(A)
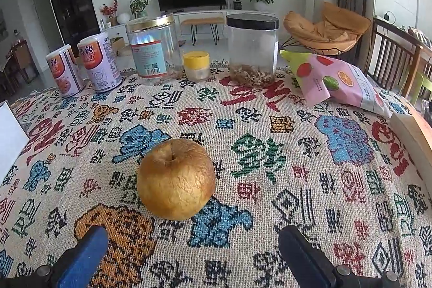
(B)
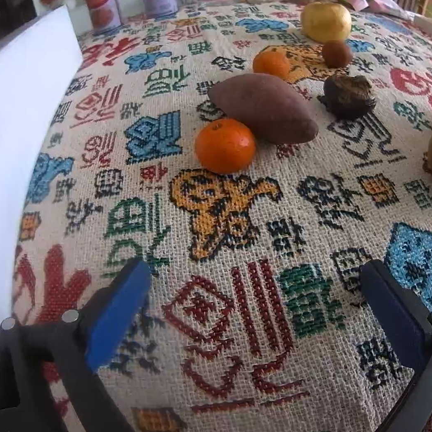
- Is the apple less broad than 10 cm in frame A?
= yes
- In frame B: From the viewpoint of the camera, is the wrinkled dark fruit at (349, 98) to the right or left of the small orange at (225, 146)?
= right
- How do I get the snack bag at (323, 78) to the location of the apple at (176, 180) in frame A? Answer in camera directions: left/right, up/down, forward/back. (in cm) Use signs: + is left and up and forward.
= 20.3, -14.1, -8.8
